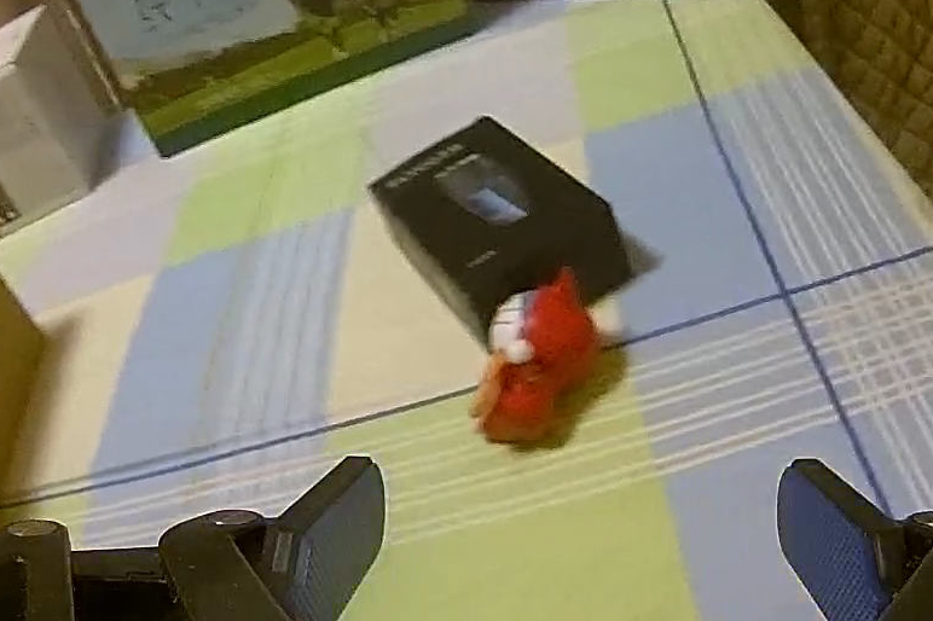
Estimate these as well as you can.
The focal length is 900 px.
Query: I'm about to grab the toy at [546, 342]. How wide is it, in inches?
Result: 1.7 inches
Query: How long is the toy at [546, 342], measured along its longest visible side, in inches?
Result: 2.8 inches
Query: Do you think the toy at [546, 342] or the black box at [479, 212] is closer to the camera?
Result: the toy
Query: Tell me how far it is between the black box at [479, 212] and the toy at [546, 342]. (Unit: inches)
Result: 3.6 inches
